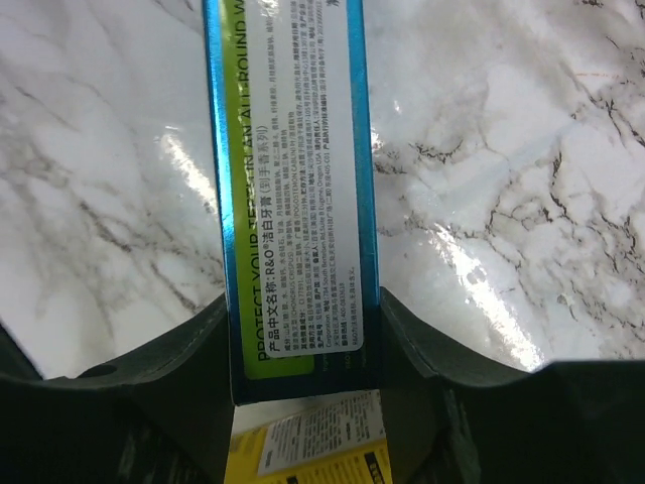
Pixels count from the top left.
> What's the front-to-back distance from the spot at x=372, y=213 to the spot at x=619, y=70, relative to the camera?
Roughly 1.6 inches farther from the camera.
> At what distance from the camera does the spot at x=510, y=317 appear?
It's about 6.7 inches away.
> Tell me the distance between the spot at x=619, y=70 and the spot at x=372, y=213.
Around 5.0 inches, point to point.
